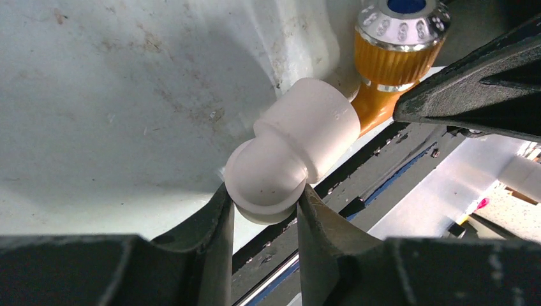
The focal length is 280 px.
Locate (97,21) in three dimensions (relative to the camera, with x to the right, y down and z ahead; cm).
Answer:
(-5.3, -4.0, 8.2)

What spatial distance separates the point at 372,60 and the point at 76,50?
0.116 m

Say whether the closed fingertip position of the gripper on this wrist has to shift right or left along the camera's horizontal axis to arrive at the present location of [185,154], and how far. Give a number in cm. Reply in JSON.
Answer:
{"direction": "left", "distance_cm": 3.7}

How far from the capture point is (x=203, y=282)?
6.9 centimetres

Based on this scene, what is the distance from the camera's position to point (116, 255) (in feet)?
0.117

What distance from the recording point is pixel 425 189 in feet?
1.181

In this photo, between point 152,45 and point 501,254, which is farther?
point 152,45

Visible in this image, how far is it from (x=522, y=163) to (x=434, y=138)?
53.9 cm

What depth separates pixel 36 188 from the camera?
0.315 ft

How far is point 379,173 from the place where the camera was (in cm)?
25.1

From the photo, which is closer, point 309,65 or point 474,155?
point 309,65

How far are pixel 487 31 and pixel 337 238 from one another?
0.144 meters

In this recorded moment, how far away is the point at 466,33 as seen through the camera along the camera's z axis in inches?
5.62

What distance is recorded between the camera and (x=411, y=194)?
0.334 metres

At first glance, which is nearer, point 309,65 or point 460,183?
point 309,65

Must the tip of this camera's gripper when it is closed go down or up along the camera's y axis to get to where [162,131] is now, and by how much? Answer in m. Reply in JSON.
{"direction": "up", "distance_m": 0.027}

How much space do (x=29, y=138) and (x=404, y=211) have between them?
14.86 inches

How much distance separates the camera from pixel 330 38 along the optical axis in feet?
0.452

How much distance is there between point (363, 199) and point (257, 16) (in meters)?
0.201

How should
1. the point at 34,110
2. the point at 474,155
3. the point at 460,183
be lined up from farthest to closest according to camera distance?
the point at 460,183, the point at 474,155, the point at 34,110

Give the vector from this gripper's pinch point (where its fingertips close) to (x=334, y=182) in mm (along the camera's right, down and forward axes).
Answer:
(51, 5, 66)

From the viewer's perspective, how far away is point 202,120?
12.0 centimetres

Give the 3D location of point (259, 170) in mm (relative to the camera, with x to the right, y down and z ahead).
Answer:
(-5, 6, 101)

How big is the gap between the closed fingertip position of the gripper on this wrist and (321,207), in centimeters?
4.8

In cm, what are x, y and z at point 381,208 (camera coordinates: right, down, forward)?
(11.7, 5.8, 29.3)

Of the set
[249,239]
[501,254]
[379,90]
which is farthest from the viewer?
[249,239]
